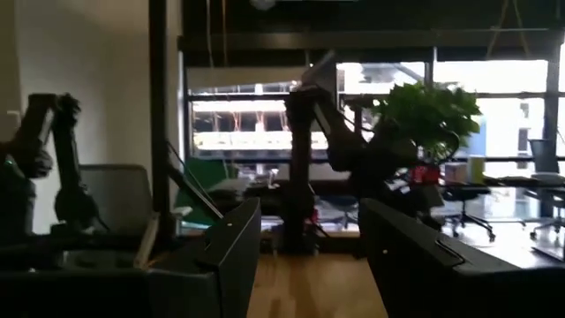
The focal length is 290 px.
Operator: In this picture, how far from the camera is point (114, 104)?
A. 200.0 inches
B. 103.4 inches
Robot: B. 103.4 inches
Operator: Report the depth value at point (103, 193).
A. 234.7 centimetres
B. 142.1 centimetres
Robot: B. 142.1 centimetres
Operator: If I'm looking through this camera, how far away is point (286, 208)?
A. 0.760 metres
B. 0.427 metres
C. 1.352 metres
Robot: A. 0.760 metres
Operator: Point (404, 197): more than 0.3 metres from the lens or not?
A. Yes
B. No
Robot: A. Yes
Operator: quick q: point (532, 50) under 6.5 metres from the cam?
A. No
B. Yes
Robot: B. Yes
